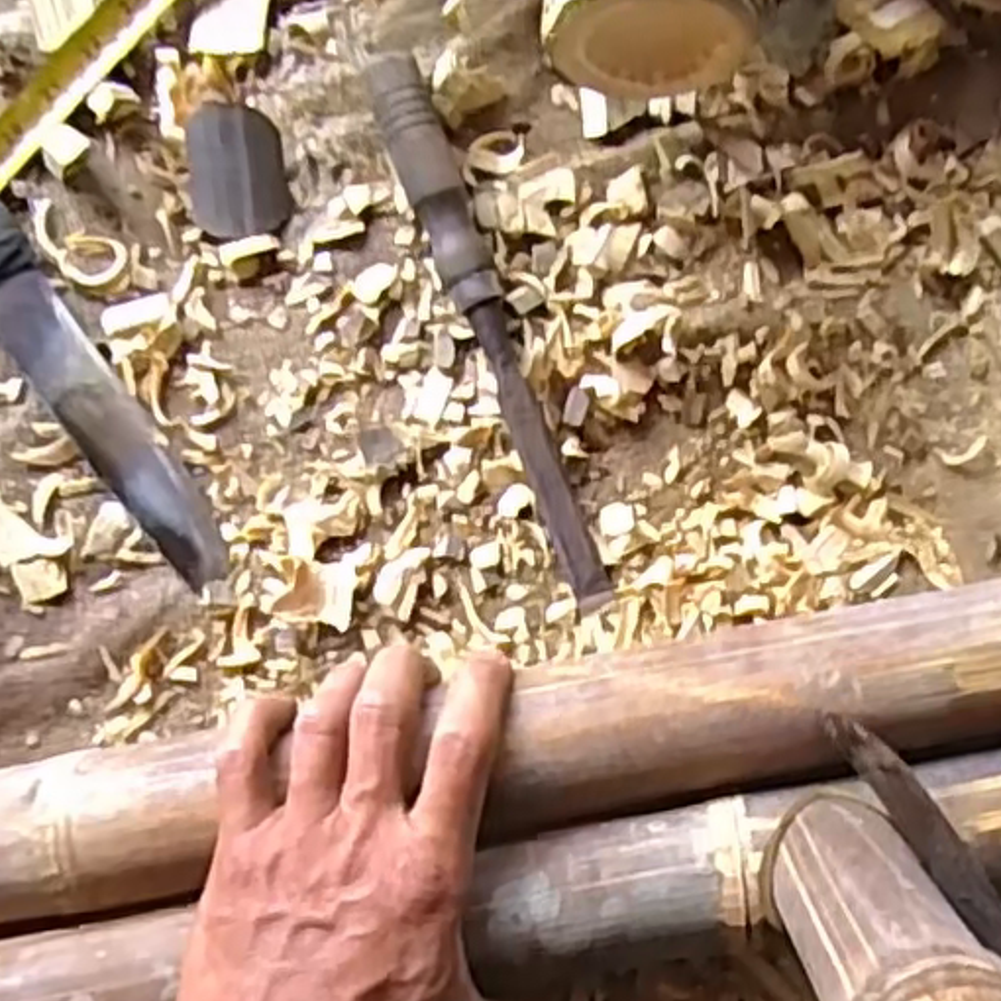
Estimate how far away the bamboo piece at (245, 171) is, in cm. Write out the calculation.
Edge pixels: (235, 103), (235, 241)
True size ≈ 5.9 cm
Size in the image = 241 - 103 = 138 px
Focal length ≈ 1150 px
Distance from the camera = focal length × true size / size in the image = 1150 × 5.9 / 138 = 49.2 cm
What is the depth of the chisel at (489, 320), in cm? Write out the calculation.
Edge pixels: (383, 55), (602, 606)
True size ≈ 24.8 cm
Size in the image = √((602 - 383)² + (606 - 55)²) = 593 px
Distance from the camera = focal length × true size / size in the image = 1150 × 24.8 / 593 = 48.1 cm
